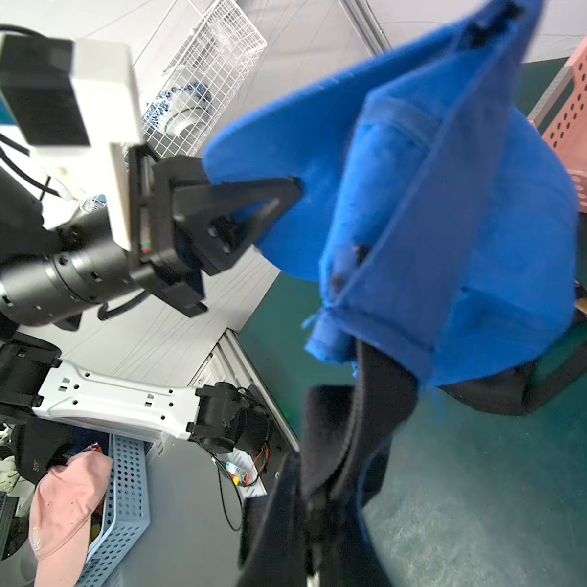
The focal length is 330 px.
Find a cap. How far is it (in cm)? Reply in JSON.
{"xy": [72, 487], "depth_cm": 69.6}
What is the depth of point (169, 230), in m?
0.185
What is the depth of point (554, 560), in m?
0.290
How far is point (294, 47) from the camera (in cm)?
67.6
